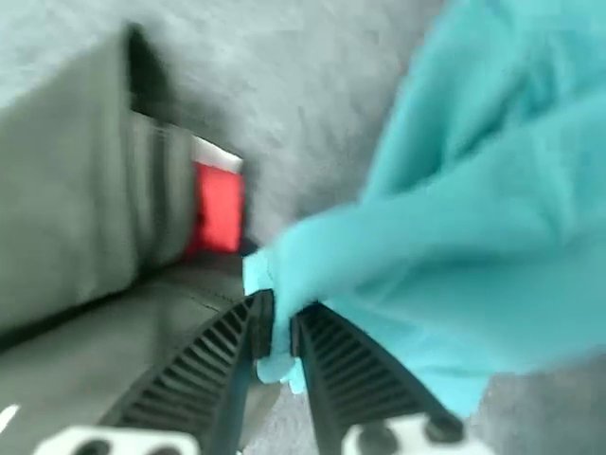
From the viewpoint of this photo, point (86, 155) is 16.9 centimetres away.
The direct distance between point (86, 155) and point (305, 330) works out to 11.7 centimetres.
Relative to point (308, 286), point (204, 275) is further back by 5.6 centimetres.
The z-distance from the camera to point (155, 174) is 17.2 centimetres.
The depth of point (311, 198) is 20.0 centimetres.
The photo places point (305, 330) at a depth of 11.4 centimetres.
